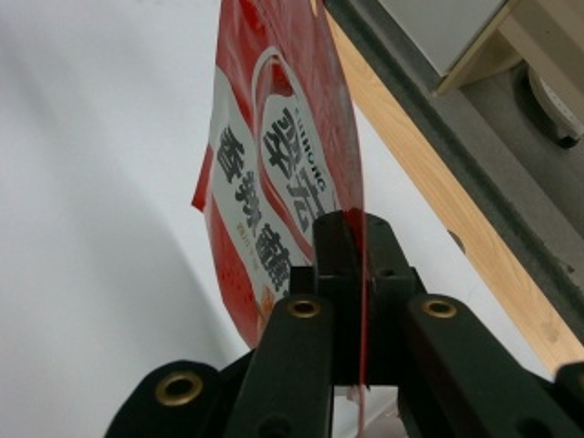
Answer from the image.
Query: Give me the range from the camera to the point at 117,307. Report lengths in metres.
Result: 0.313 m
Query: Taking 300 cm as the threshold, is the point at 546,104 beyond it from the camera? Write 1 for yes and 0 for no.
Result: 0
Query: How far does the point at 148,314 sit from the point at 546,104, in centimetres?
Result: 181.6 cm
